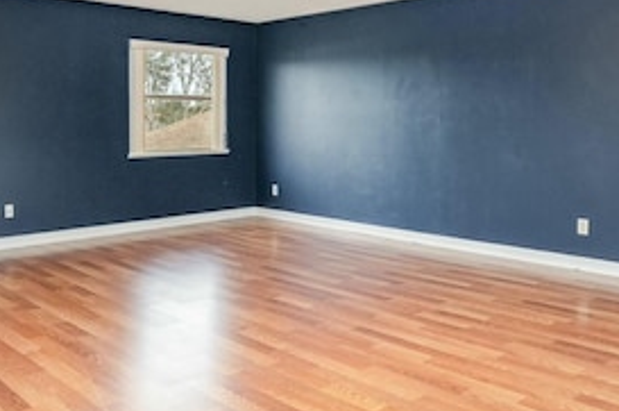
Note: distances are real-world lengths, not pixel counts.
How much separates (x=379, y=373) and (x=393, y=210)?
371cm

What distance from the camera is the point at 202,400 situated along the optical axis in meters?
3.00

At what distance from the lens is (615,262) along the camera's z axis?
549 centimetres

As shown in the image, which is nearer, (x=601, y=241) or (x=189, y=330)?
(x=189, y=330)

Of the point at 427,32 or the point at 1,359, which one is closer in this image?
the point at 1,359

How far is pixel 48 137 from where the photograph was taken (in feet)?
20.8

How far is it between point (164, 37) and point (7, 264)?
9.98ft

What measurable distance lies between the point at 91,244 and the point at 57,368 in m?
3.29

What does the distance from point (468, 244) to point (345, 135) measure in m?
1.86

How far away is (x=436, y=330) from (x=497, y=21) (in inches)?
128

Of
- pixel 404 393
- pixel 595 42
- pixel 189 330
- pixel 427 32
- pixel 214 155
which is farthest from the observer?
pixel 214 155

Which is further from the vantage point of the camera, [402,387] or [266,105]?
[266,105]

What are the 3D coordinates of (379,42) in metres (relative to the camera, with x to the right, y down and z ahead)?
(0.74, -1.78, 6.89)

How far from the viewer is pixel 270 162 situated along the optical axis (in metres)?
8.21

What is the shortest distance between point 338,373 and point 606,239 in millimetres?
3197

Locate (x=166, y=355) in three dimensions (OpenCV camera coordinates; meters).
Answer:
(-0.77, 0.77, 3.54)

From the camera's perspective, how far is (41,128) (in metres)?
6.29

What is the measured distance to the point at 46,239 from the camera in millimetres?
6389

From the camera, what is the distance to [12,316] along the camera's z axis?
4144mm

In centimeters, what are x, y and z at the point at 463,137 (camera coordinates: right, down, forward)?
(147, -68, 631)

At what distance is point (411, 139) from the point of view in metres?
6.72

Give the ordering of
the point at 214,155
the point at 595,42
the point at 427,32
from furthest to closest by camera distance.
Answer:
the point at 214,155
the point at 427,32
the point at 595,42

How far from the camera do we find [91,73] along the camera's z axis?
21.6ft
